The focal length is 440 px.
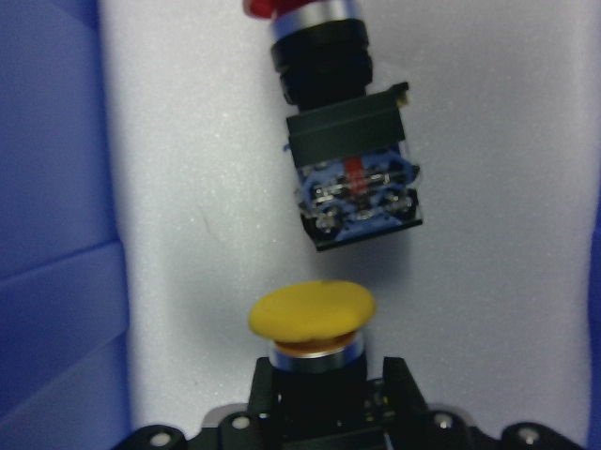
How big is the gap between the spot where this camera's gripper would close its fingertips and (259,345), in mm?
34

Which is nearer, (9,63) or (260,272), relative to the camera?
(9,63)

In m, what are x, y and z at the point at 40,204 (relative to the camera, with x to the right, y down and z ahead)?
(-0.077, -0.006, 0.128)

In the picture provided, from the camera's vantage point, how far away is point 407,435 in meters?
0.123

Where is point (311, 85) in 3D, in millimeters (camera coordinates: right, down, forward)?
(2, -41, 127)

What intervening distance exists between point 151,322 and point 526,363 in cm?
14.8

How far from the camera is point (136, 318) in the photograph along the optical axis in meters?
0.172

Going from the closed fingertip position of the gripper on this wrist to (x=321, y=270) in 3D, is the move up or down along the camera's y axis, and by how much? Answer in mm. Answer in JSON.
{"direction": "up", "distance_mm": 40}

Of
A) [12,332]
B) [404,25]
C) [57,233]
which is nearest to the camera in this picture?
[12,332]

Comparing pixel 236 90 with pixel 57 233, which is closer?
pixel 57 233

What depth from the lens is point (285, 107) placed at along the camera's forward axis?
0.164 meters

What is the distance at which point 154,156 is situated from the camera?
167 mm

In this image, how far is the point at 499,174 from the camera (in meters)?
0.164

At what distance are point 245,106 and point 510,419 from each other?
0.160 metres

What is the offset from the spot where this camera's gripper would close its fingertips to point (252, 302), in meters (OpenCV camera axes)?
(-0.033, -0.027, 0.012)

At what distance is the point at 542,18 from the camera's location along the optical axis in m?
0.157

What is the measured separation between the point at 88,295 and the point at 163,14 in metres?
0.105

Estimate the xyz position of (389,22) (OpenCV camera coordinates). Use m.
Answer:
(0.031, -0.075, 0.159)

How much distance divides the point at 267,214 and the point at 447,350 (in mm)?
89

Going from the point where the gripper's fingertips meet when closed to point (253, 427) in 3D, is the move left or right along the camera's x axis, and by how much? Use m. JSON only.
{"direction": "left", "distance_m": 0.025}

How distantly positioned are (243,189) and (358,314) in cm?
6.5

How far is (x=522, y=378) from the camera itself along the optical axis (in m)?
0.171

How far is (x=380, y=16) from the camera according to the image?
0.520 feet

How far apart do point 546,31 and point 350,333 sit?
129mm

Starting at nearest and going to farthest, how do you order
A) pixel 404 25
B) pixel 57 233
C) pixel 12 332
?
pixel 12 332 → pixel 57 233 → pixel 404 25

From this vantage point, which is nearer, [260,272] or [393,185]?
[393,185]

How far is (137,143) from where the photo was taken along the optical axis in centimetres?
16.6
